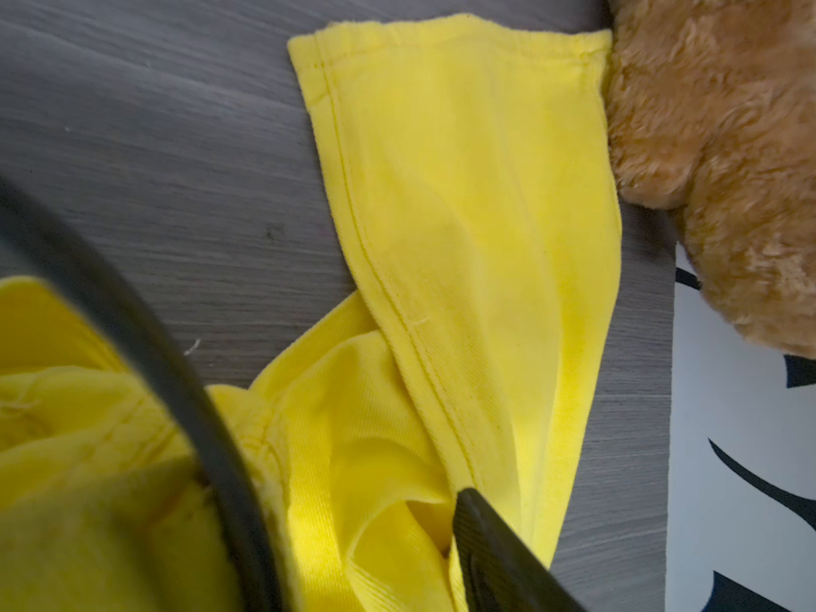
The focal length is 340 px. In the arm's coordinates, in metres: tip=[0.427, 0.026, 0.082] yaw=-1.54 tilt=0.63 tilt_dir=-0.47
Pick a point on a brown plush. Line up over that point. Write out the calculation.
Brown plush: pixel (732, 143)
Going straight down, the gripper lands at: (313, 437)
Offset right in the picture ~ 0.198 m
Offset up in the picture ~ 0.136 m
Picture right, in the arm's axes = (cos(yaw), sin(yaw)) = (cos(-1.54), sin(-1.54)) = (0.031, -1.000)
Picture up, in the arm's axes = (-sin(yaw), cos(yaw)) = (1.000, 0.031)
Move = offset right * picture right + offset up * picture up = 0.198 * (0.031, -1.000) + 0.136 * (1.000, 0.031) = (0.142, -0.194) m
Goal = tip + move = (0.427, 0.026) + (0.142, -0.194) = (0.569, -0.168) m
Distance to move = sqrt(0.142**2 + (-0.194)**2) = 0.240 m
Lined up before the move (within 0.02 m)? 0.240 >= 0.02, so no
